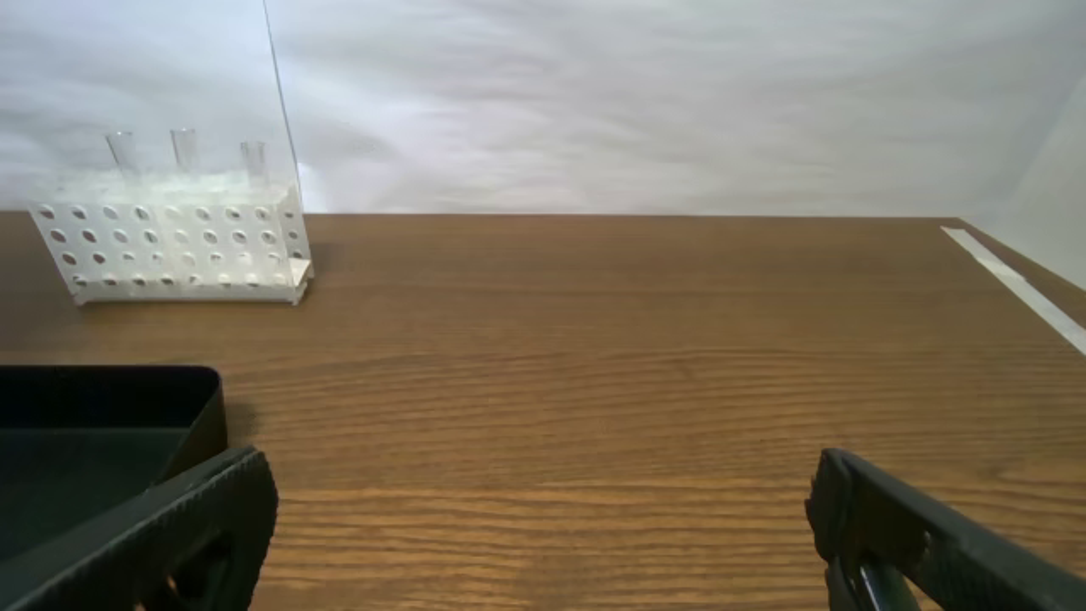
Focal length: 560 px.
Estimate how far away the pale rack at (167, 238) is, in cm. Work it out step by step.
Actual span ≈ 9.8 cm
Edge pixels: (171, 176), (172, 298)
Span in the image = √((172 − 171)² + (298 − 176)²) = 122 px
Distance = focal length × actual span ÷ span in the image = 560 × 9.8 ÷ 122 = 45.0 cm
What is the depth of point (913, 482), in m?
0.322
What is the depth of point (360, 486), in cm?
30.4
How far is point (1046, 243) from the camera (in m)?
0.616
